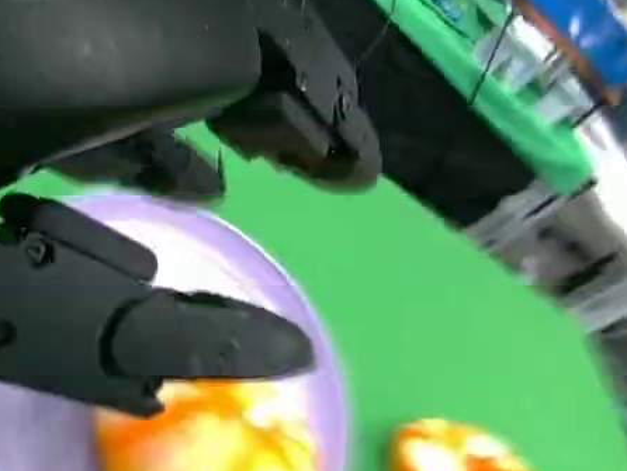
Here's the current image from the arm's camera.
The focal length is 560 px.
The range from the camera to point x=491, y=371 is 19.1 inches.
Point x=602, y=418 has a depth from the camera of 22.5 inches.
Weighing point x=418, y=390 against point x=347, y=17 for camera distance, the nearer is point x=418, y=390.
The actual distance between point x=556, y=399 and point x=279, y=173 is close to 13.2 inches.
The camera is separated from point x=525, y=166 by 37.3 inches.
Comparing point x=279, y=173 and point x=556, y=399, the more distant object is point x=556, y=399.
Between point x=347, y=17 and point x=491, y=371, the distance is 21.6 inches.
